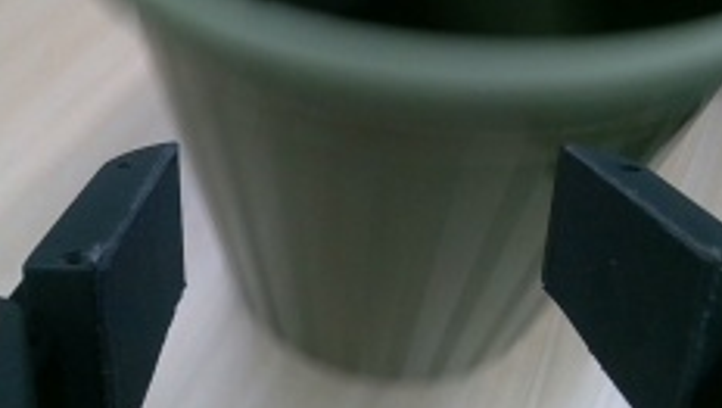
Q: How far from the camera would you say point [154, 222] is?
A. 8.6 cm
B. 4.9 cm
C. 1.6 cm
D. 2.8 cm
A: A. 8.6 cm
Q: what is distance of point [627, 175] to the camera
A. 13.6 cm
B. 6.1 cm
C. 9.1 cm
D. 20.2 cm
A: C. 9.1 cm
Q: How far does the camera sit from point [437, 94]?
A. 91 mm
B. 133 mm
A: B. 133 mm
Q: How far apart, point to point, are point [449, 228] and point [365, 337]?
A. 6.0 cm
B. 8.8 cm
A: B. 8.8 cm
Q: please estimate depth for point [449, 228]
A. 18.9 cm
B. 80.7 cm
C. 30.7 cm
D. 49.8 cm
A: A. 18.9 cm
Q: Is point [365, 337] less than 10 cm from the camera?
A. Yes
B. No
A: B. No
